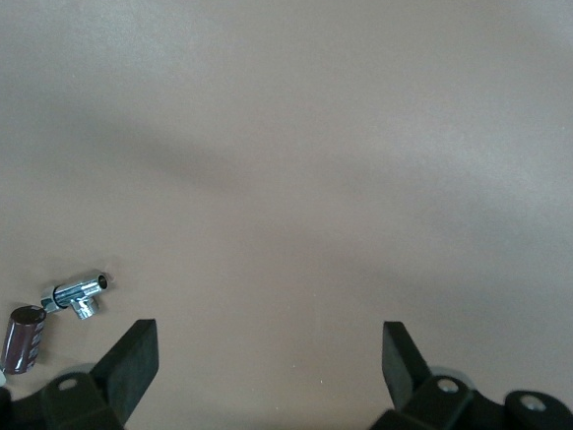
1. find the forward offset of the small metal fitting at (77, 294) from the fingertips along the gripper's axis
No need to be exact.
The approach-axis offset between the TCP and the small metal fitting at (77, 294) is 19 centimetres.
2. What's the straight-line gap from fingertip to the dark cylinder at (27, 321)? No need to be exact.
Distance from the claw tips to the dark cylinder at (27, 321) is estimated at 33 centimetres.
3. teleop check: sideways distance from claw to the small metal fitting at (77, 294)? No need to be exact.
In the left-right direction, the small metal fitting at (77, 294) is displaced from the claw by 20 centimetres to the left.
